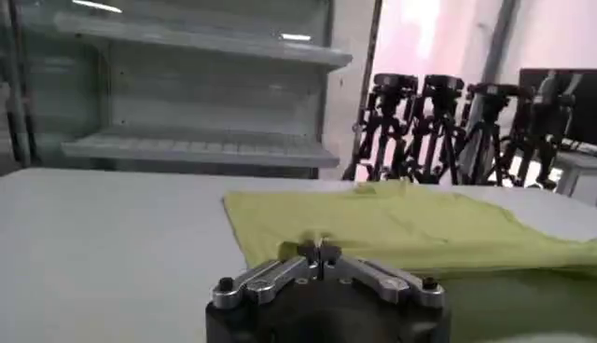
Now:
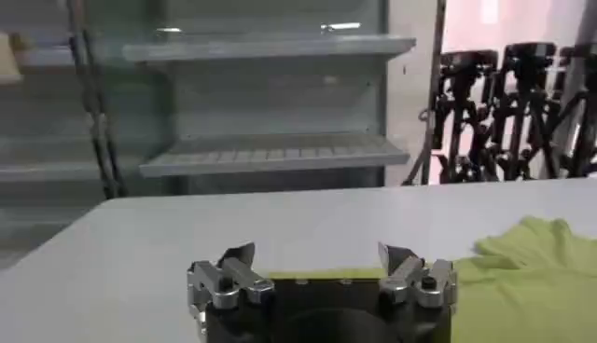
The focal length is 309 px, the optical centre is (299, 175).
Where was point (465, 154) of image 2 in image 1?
[388, 165]
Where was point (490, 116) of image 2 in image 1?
[410, 133]
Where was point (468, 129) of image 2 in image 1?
[392, 142]
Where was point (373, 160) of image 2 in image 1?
[308, 161]
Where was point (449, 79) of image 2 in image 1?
[379, 97]
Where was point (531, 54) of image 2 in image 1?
[445, 85]
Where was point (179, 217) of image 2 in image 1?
[107, 190]
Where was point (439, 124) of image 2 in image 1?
[369, 135]
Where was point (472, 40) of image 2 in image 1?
[402, 67]
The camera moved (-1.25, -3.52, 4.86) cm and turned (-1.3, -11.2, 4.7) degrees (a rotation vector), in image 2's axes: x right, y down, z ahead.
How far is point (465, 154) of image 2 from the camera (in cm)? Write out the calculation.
Match in image 1: (388, 165)
Lens distortion: small
With the camera's turn undone = (388, 165) rotated by (1.3, 11.2, -4.7) degrees = (457, 146)
Shift in x = 457 - 465 = -8 px, too small to triangulate
Depth ≈ 115.0 cm
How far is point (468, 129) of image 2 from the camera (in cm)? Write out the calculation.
Match in image 1: (392, 142)
Lens distortion: small
With the camera's turn undone = (392, 142) rotated by (1.3, 11.2, -4.7) degrees = (460, 121)
Shift in x = 460 - 468 = -8 px, too small to triangulate
Depth ≈ 115.7 cm
